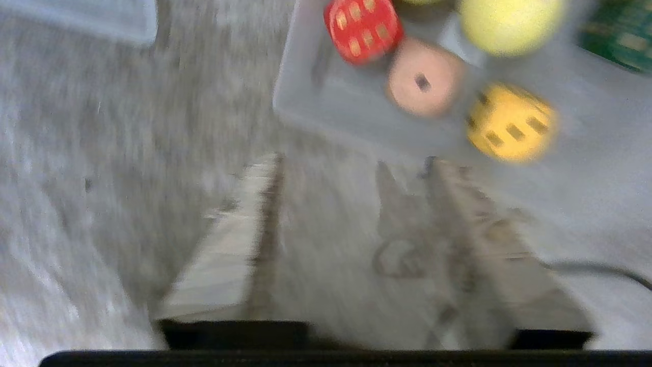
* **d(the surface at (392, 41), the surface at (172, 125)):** 0.261 m
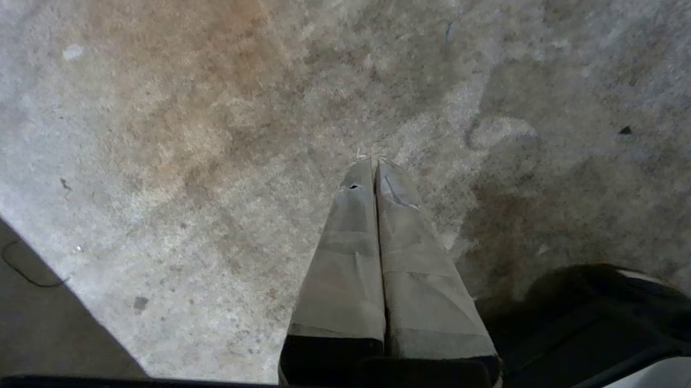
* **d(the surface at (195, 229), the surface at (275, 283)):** 0.130 m
